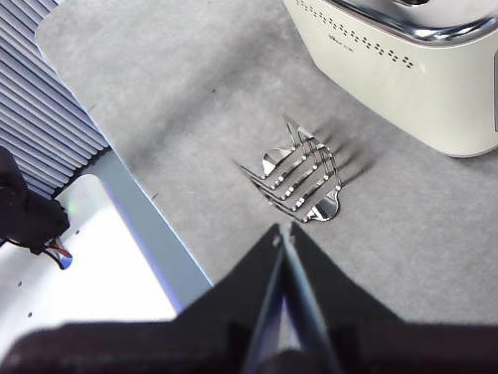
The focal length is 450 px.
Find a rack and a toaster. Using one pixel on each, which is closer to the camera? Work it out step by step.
Rack: pixel (299, 173), depth ≈ 48.5 cm
Toaster: pixel (436, 30), depth ≈ 28.5 cm
Compare the depths: 28.5 < 48.5
Closer to the camera: toaster
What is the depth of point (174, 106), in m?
0.611
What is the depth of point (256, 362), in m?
0.081
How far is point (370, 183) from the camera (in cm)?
44.8
